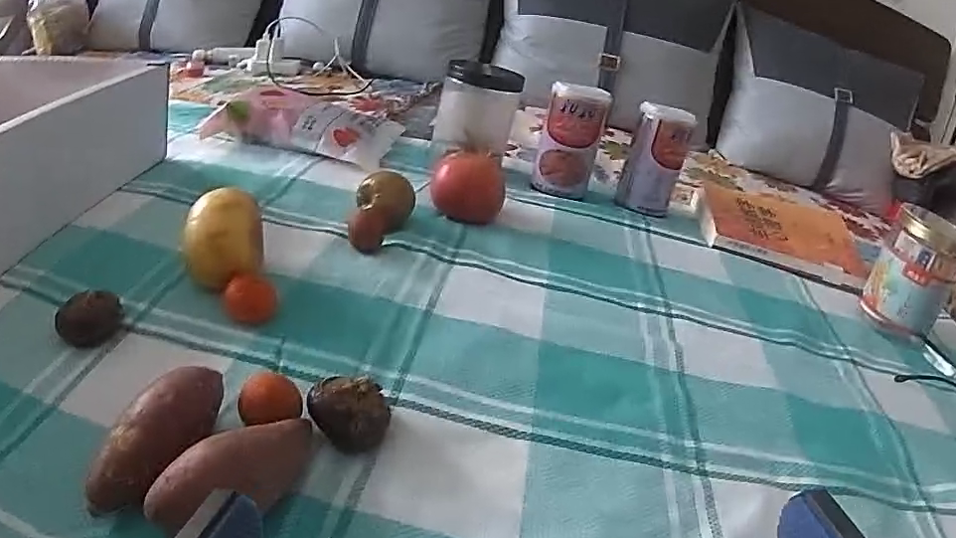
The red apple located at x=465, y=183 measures 6.7 centimetres across.
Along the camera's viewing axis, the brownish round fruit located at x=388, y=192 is 48.1 centimetres out.
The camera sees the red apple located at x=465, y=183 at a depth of 52.4 centimetres.
